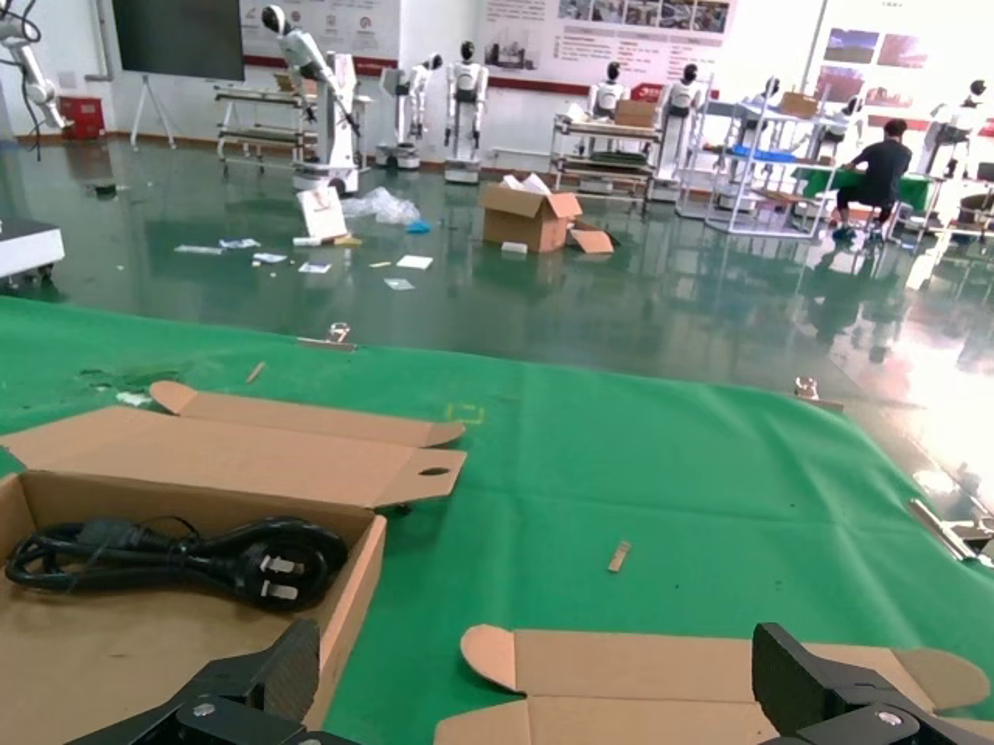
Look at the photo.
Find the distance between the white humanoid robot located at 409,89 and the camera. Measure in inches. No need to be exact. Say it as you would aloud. two hundred twenty-nine inches
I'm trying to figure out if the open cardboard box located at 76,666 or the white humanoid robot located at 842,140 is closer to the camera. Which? the open cardboard box
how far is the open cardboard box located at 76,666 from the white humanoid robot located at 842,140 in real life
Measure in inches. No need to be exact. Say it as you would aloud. two hundred thirty-five inches
